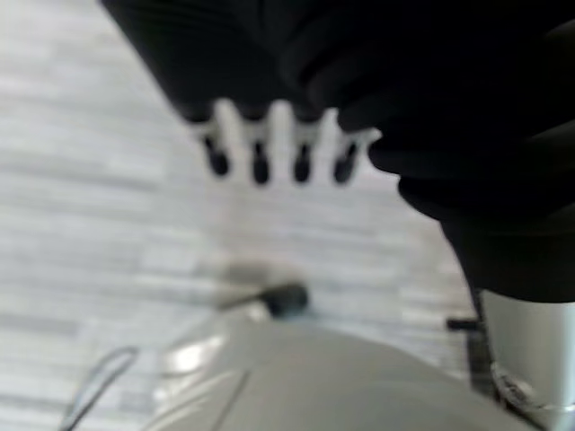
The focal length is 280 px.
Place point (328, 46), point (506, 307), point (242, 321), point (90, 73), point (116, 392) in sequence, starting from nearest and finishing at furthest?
point (328, 46), point (506, 307), point (242, 321), point (116, 392), point (90, 73)

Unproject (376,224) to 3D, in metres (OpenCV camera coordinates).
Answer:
(0.187, -0.017, 0.634)

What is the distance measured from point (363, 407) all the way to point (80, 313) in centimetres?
56.0

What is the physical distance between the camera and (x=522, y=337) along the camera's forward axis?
142mm

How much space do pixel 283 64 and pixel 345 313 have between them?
54.0 centimetres

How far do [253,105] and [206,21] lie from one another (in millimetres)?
37

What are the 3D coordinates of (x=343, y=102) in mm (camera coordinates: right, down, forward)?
(17, -44, 97)

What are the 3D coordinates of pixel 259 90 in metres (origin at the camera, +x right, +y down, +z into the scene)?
(-0.013, -0.052, 0.104)

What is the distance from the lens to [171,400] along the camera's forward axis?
0.604 ft

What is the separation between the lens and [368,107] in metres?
0.096

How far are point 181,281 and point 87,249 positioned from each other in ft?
0.619

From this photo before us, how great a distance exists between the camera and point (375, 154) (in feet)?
0.375

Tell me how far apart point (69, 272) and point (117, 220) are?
0.123 m

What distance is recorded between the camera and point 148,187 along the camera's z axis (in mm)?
590

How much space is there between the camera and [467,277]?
144mm

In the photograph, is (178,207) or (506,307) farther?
(178,207)

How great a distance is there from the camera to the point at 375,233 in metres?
0.628

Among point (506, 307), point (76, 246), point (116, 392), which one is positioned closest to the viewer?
point (506, 307)

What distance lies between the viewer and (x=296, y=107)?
4.58 inches

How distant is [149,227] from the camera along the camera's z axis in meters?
0.567

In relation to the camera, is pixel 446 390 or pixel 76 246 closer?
pixel 446 390

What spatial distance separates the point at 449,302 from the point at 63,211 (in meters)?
0.808

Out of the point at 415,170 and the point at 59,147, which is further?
the point at 59,147
